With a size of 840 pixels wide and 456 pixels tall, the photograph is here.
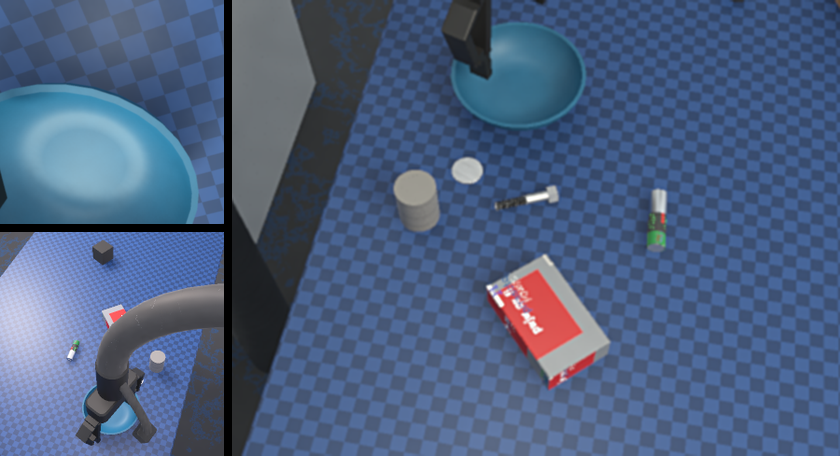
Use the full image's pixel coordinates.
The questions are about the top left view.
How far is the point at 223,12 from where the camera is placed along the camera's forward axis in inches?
4.10

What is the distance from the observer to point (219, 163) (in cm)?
14.1

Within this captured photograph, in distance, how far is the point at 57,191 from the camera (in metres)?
0.159

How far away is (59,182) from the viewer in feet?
0.509

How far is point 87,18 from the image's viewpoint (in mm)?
114

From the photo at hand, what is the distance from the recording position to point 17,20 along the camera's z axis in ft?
0.392

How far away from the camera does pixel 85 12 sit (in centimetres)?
11.3

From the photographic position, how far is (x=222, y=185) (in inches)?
5.80
